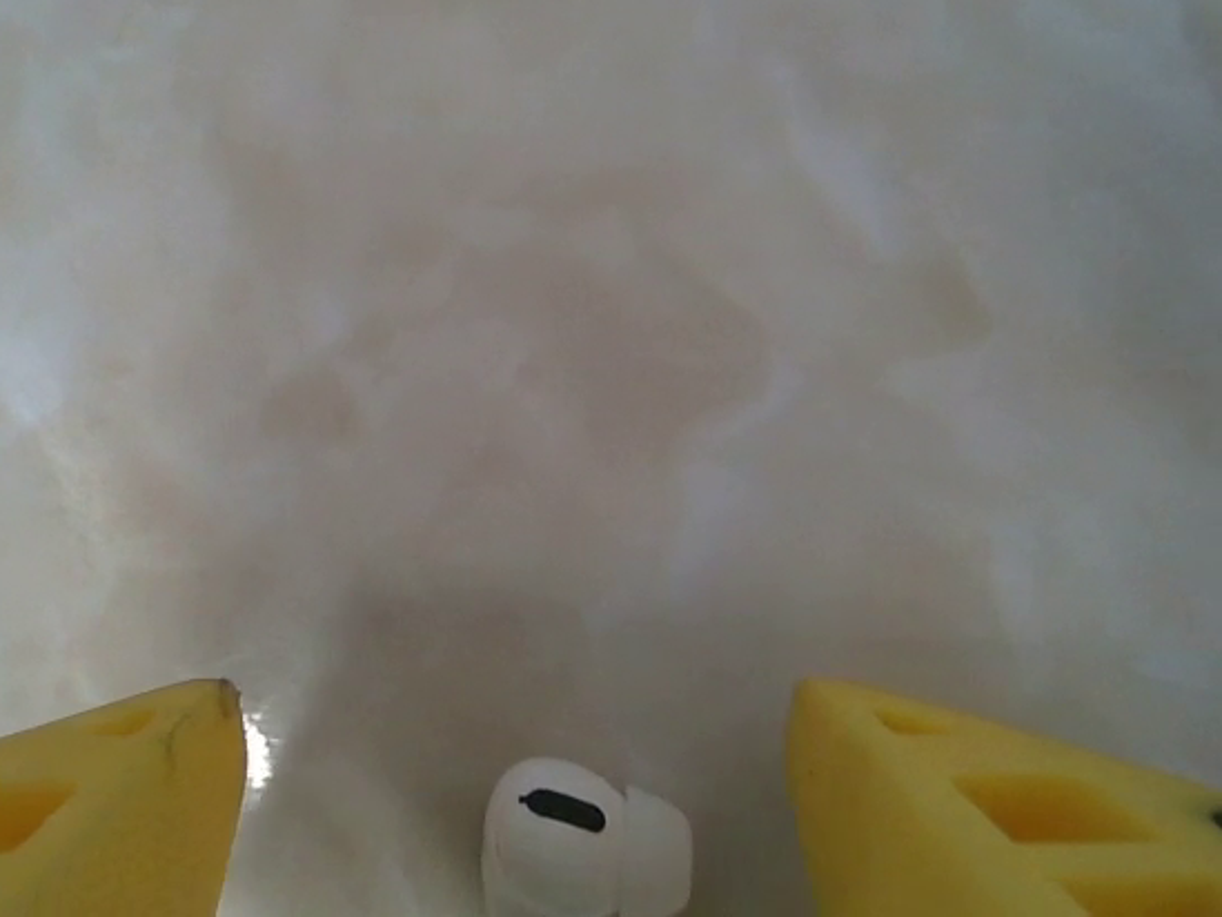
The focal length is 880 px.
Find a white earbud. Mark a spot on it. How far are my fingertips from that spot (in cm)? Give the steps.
Where the fingertips would meet: at (516, 723), depth ≈ 9.3 cm
White earbud: at (582, 844), depth ≈ 9.1 cm
Forward = object depth - fingertip depth = 9.1 - 9.3 = -0.2 cm
Right of the fingertips ≈ 0.7 cm
Down from the fingertips ≈ 1.2 cm
Distance = √(forward² + right² + down²) = √((-0.2)² + 0.7² + 1.2²) = 1.4 cm
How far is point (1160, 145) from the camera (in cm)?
9.9
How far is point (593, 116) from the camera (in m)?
0.11
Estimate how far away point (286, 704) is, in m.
0.11
